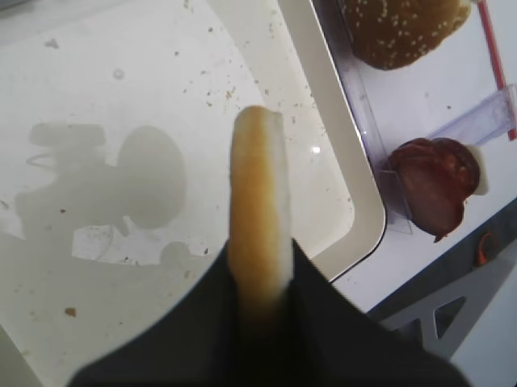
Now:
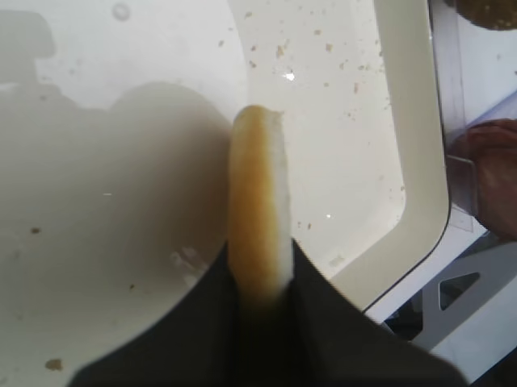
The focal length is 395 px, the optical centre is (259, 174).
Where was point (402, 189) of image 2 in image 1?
[349, 200]
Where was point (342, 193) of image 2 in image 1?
[292, 200]
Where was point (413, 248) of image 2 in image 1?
[360, 247]
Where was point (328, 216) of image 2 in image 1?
hidden
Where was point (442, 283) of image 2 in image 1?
[436, 312]
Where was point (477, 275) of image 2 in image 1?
[463, 299]
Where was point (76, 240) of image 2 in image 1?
[86, 219]
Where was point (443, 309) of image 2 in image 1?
[440, 337]
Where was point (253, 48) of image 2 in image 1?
[208, 94]
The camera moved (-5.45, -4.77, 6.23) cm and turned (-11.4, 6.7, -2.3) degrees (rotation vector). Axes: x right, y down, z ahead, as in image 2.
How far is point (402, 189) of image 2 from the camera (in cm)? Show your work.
Match in image 1: (349, 200)
Lens distortion: small
With the camera's turn undone = (349, 200) rotated by (11.4, -6.7, 2.3) degrees = (302, 124)
Shift in x = 302 - 402 = -100 px
Pixels from centre = 302 - 259 = 43 px
Depth = (focal length × move right - pixels from centre × move ahead) / shift = (395 × (-5.45) - 43 × 6.23) / (-100) = (-2152.75 - 267.89) / (-100) = -2420.64 / (-100) = 24.2 cm
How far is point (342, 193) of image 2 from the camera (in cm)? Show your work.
Match in image 1: (292, 200)
Lens distortion: small
With the camera's turn undone = (292, 200) rotated by (11.4, -6.7, 2.3) degrees = (246, 121)
Shift in x = 246 - 342 = -96 px
Pixels from centre = 246 - 259 = -13 px
Depth = (focal length × move right - pixels from centre × move ahead) / shift = (395 × (-5.45) - (-13) × 6.23) / (-96) = (-2152.75 - (-80.99)) / (-96) = -2071.76 / (-96) = 21.6 cm
